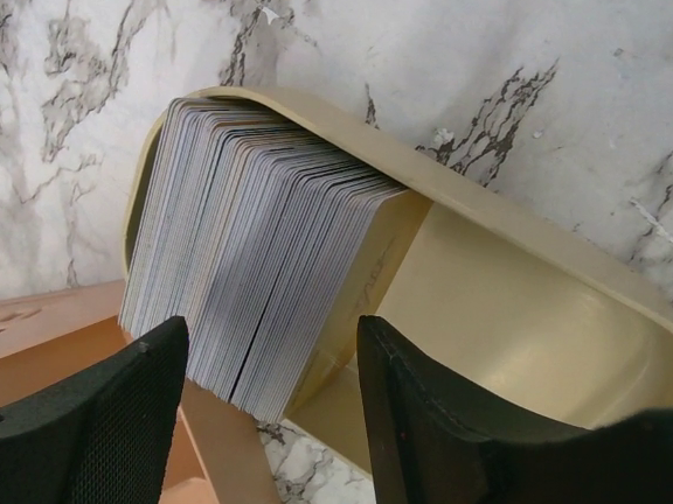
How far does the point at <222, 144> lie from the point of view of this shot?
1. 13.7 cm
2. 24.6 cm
1.
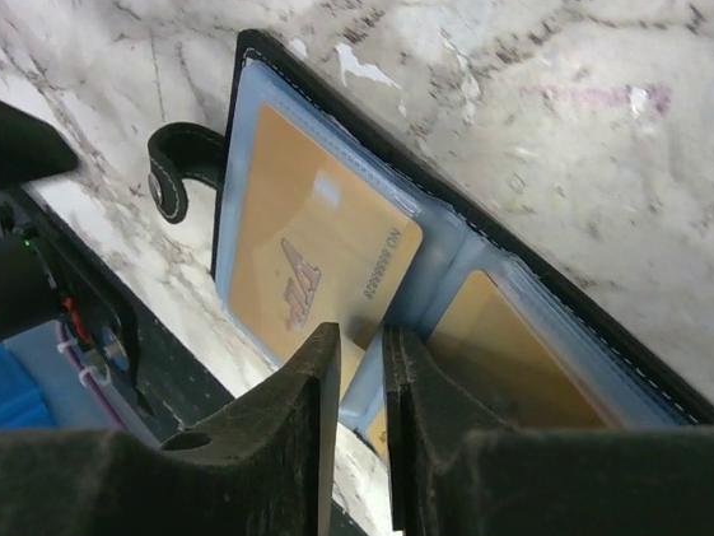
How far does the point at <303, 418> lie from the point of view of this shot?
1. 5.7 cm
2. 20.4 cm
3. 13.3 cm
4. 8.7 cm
4.
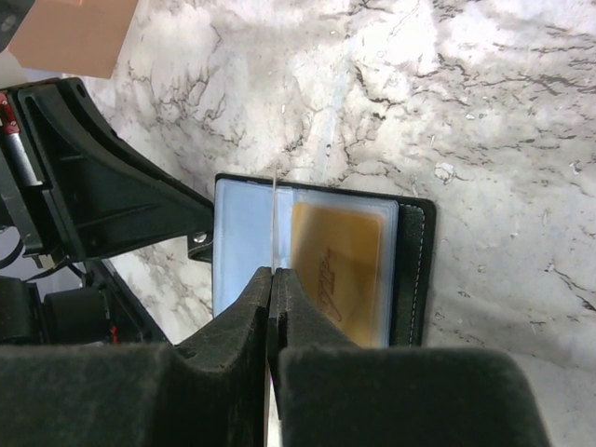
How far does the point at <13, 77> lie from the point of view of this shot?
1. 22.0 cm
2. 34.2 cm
1.
